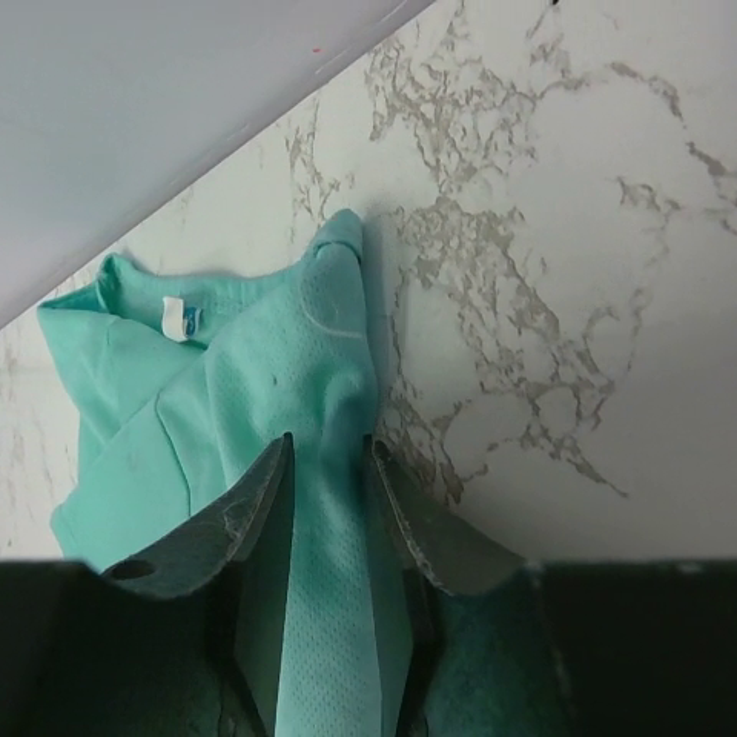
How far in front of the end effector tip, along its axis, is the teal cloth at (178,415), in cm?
4.4 cm

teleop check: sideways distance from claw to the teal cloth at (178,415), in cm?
5.3 cm to the left

